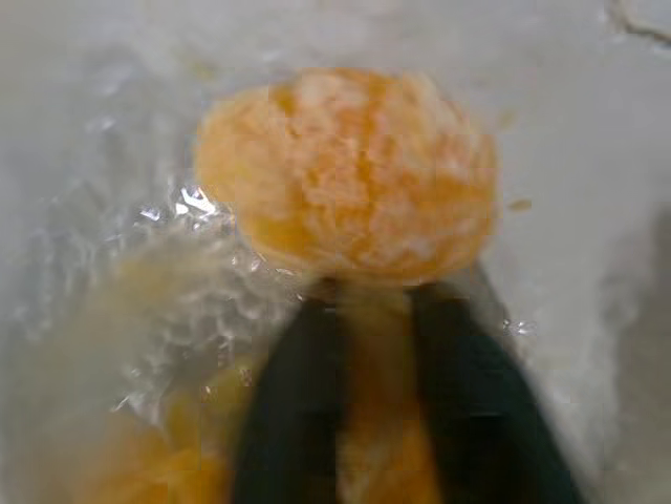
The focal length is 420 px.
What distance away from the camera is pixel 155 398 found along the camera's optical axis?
0.099 metres

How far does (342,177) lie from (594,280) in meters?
0.072

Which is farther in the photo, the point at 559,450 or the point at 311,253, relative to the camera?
the point at 311,253

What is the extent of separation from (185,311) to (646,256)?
0.118 meters

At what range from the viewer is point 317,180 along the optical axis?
3.16 inches

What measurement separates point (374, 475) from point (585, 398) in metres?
0.060

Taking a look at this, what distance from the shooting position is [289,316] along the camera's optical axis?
91mm

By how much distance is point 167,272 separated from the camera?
10.4 centimetres

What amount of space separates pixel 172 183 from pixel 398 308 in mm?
65

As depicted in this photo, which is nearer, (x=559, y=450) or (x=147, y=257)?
(x=559, y=450)

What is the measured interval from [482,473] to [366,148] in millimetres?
59

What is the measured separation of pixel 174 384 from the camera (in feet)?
0.326

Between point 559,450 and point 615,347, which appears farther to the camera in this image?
point 615,347

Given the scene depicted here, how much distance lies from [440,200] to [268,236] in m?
0.036

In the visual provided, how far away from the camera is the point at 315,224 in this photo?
0.268ft

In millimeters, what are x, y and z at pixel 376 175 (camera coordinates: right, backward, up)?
(8, -77, 14)

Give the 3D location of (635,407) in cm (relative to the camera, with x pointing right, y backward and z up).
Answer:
(7.4, -9.8, -3.8)

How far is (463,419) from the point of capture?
0.065 meters

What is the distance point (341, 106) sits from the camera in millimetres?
79

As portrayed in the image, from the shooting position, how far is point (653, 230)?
105mm

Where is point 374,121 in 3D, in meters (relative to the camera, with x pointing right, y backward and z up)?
(0.008, -0.077, 0.025)
